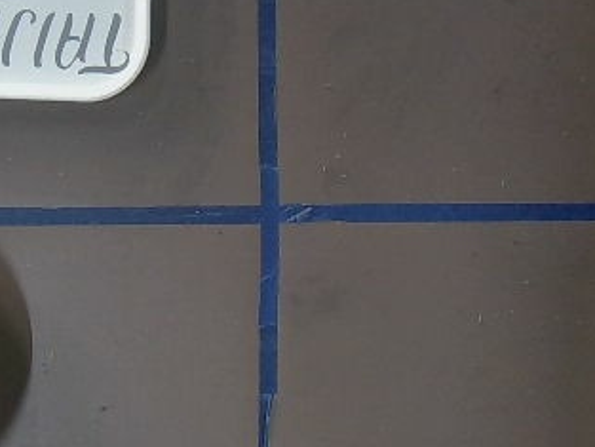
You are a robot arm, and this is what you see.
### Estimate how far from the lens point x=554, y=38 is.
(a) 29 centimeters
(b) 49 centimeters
b

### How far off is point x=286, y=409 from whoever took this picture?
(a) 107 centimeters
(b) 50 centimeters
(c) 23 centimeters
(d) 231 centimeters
b

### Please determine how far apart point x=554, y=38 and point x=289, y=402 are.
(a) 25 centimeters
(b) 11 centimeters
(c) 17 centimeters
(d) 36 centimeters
a

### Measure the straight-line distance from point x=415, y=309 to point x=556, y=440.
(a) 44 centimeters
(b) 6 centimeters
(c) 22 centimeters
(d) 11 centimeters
d

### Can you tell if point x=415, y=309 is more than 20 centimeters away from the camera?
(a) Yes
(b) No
a

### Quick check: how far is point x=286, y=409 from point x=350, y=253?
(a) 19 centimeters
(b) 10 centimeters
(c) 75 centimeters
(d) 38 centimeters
b

